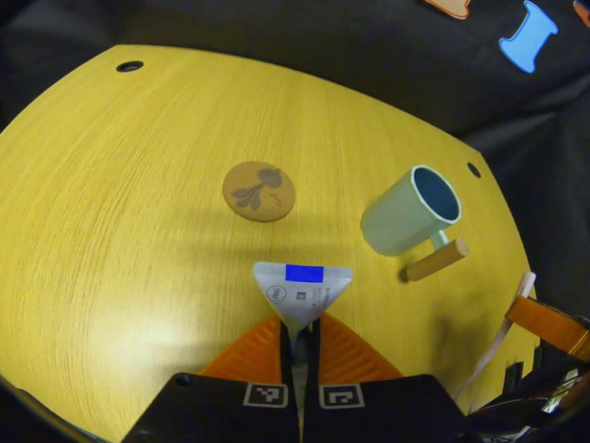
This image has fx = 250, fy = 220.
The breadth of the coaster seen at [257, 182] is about 82mm.
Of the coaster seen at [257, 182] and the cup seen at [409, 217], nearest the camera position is the cup.
